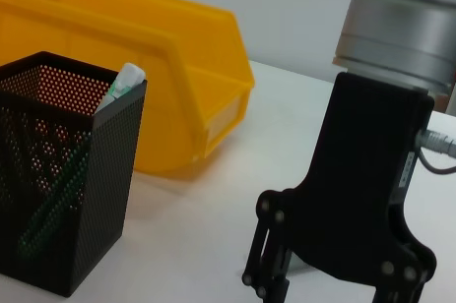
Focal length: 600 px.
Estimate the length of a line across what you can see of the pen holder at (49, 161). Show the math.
Actual span: about 13.1 cm
Edge pixels: (24, 280), (61, 57)
Apparent span = sqrt((61 - 24)^2 + (280 - 57)^2) = 226 px
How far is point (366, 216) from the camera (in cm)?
24.3
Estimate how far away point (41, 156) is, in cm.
30.8
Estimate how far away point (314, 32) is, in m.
0.847
